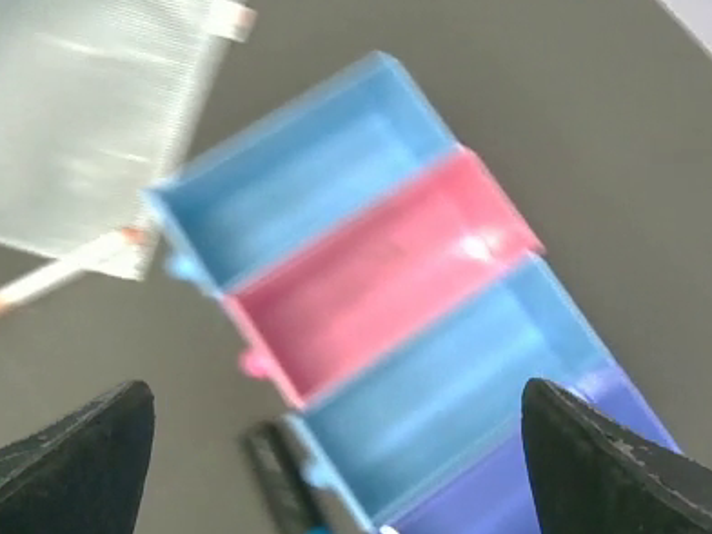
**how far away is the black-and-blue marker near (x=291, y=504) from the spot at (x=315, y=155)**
That's roughly 23.0 cm.

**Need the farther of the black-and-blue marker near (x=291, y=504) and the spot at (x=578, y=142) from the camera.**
The spot at (x=578, y=142) sits farther back.

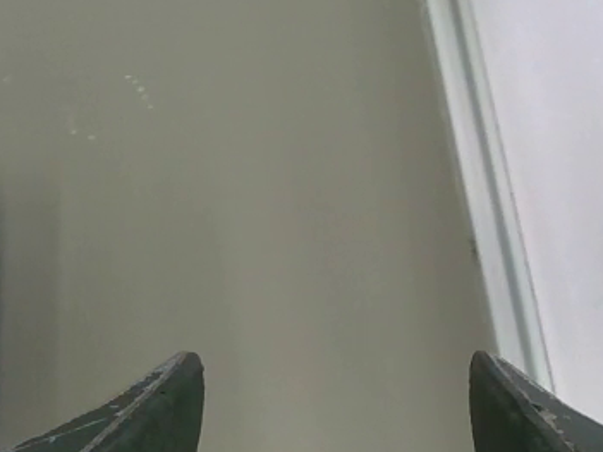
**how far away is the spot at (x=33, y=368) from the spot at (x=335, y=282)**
That's roughly 19.1 cm.

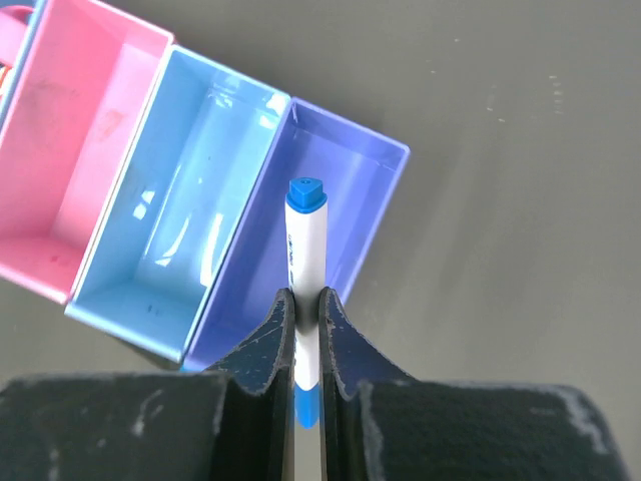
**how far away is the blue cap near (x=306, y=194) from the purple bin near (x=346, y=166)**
That's roughly 19.4 cm.

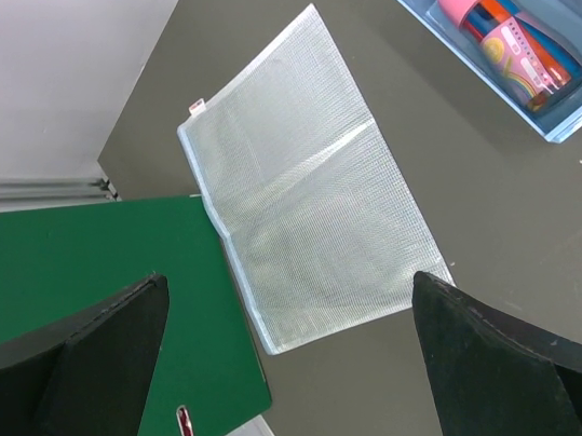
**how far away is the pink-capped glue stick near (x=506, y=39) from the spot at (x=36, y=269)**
That's roughly 43.9 cm.

